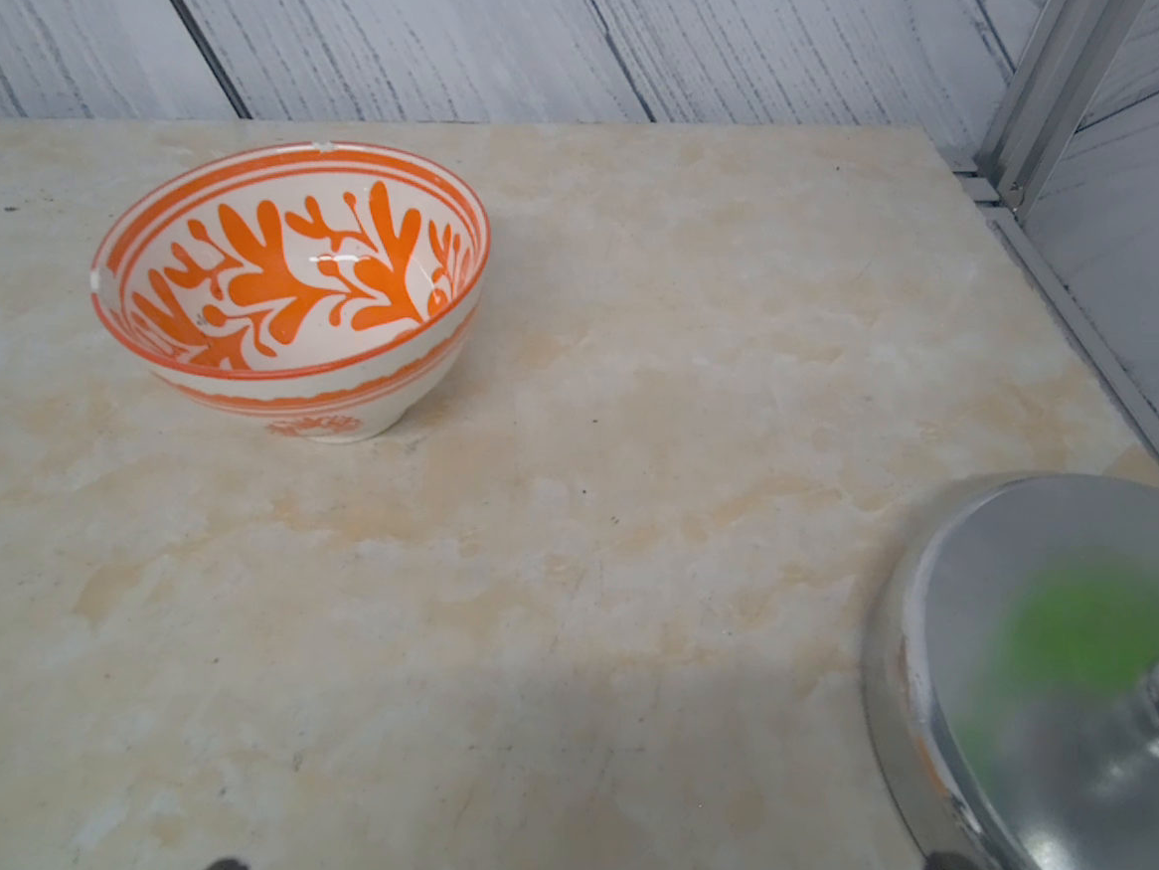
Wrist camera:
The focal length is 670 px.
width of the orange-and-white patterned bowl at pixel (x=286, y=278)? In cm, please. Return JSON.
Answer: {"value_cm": 11.1}
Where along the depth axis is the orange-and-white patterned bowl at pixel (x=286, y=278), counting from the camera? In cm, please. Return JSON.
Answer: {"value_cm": 23.7}
